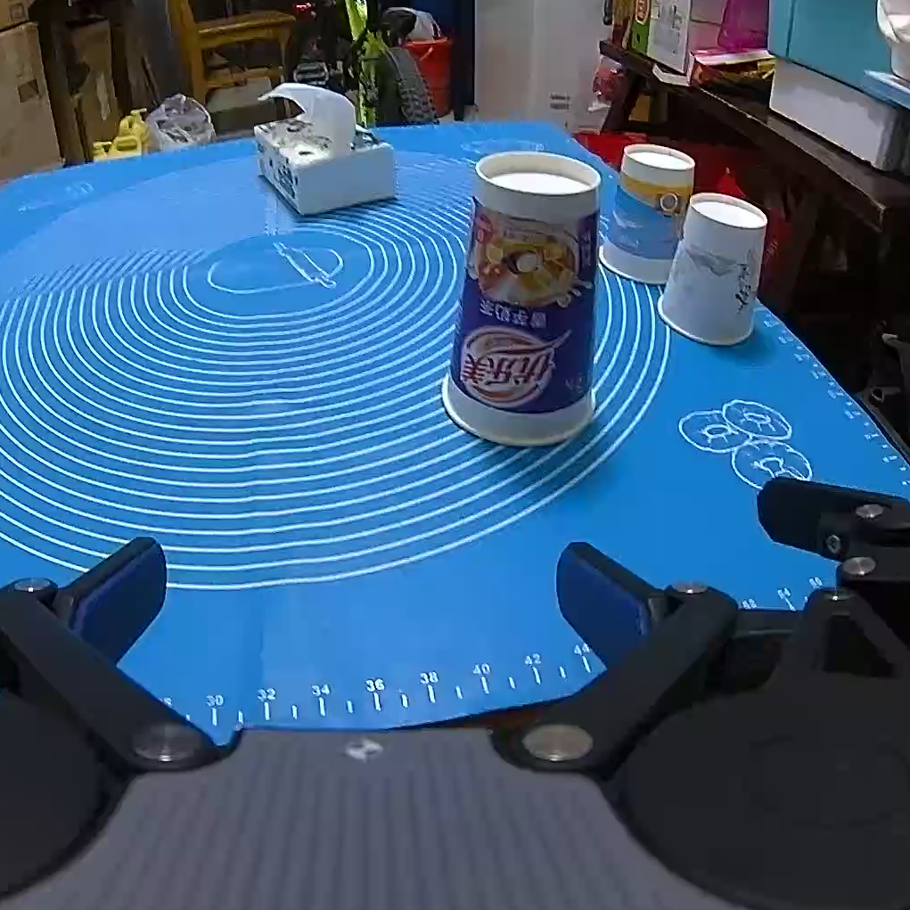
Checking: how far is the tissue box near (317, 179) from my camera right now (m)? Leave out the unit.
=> 0.526
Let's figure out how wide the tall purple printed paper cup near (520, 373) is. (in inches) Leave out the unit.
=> 2.4
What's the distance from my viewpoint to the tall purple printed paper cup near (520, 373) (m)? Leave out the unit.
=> 0.297
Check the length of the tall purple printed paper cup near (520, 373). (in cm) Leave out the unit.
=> 13.8
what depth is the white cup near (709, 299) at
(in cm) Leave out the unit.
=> 36.6
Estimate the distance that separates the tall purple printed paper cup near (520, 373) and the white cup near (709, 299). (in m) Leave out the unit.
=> 0.162
